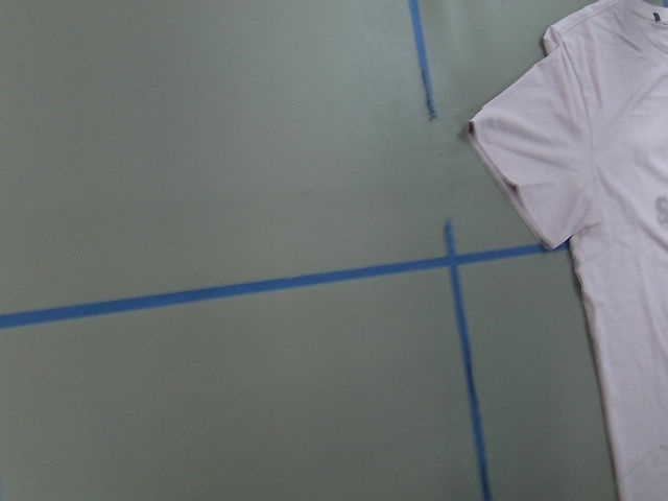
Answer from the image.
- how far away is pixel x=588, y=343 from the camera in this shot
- That's 535 mm.
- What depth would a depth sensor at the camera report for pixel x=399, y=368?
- Estimated at 457 mm.
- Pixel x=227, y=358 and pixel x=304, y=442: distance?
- Somewhere around 99 mm.
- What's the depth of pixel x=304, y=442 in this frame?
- Approximately 419 mm.
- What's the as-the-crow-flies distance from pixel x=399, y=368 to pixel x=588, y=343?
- 233 mm or so.
